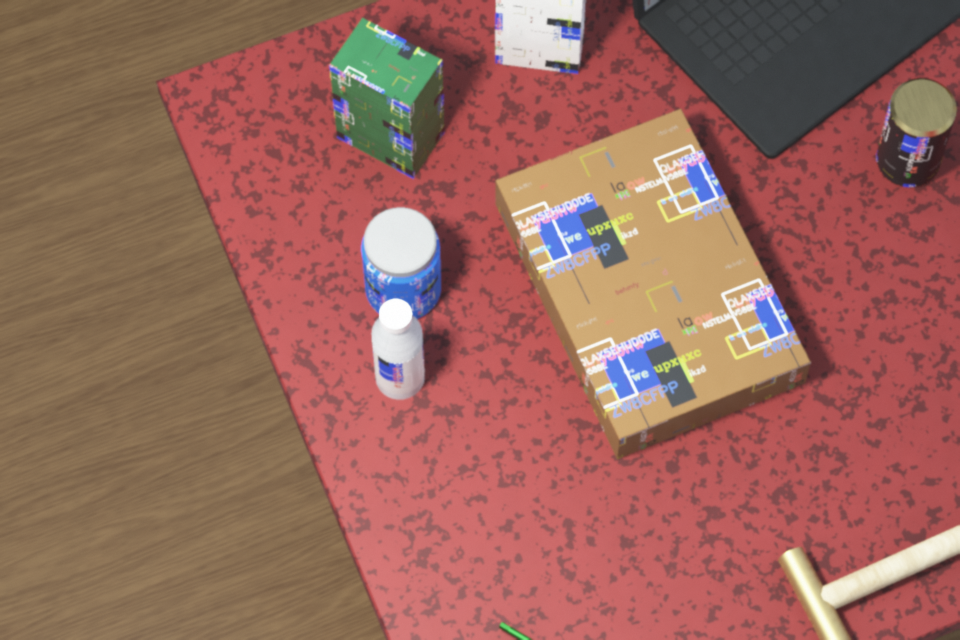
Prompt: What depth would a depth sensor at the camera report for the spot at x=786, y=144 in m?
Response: 3.09 m

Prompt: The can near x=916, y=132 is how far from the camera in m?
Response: 2.97 m

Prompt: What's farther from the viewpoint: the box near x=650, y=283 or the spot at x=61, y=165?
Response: The spot at x=61, y=165

